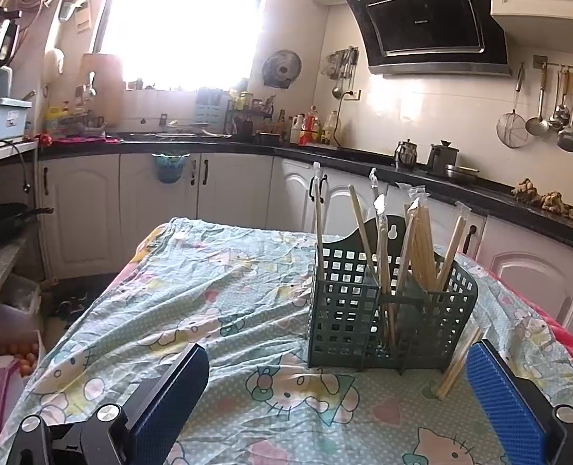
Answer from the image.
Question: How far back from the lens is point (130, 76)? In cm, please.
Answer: From where the picture was taken, point (130, 76) is about 167.4 centimetres away.

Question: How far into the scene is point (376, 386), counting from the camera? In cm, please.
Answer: The z-distance from the camera to point (376, 386) is 29.2 centimetres.

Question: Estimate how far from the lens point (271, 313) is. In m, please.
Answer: The camera is separated from point (271, 313) by 0.416 metres.

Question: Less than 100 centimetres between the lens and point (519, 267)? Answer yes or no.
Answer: Yes

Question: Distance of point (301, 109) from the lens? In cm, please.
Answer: Looking through the camera, point (301, 109) is about 224.4 centimetres away.

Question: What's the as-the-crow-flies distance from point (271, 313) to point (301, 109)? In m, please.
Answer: distance from point (271, 313) to point (301, 109) is roughly 2.100 metres

